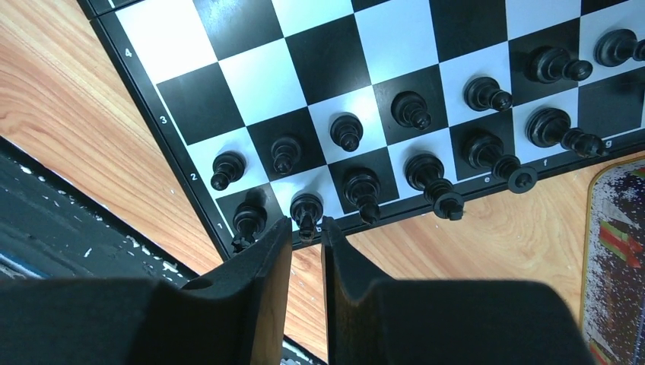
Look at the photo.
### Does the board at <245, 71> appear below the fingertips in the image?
No.

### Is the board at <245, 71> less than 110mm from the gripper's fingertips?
Yes.

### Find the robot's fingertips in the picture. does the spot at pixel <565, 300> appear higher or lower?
Lower.

